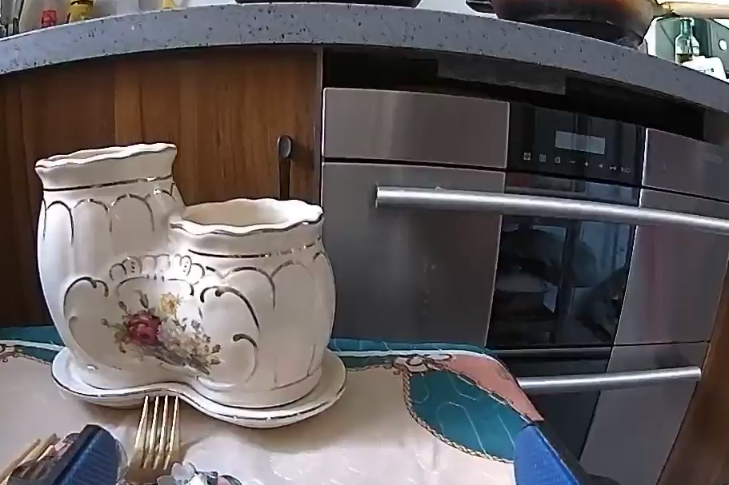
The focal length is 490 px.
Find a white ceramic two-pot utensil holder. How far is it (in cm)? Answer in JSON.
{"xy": [182, 291], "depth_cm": 23.4}
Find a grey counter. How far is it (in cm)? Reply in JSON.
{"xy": [126, 35], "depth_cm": 41.7}
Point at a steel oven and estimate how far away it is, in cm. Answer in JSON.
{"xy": [542, 251], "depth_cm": 51.9}
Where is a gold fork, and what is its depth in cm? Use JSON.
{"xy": [150, 451], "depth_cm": 24.3}
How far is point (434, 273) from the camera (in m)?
0.528
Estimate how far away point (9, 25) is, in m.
0.692
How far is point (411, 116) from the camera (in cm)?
47.3
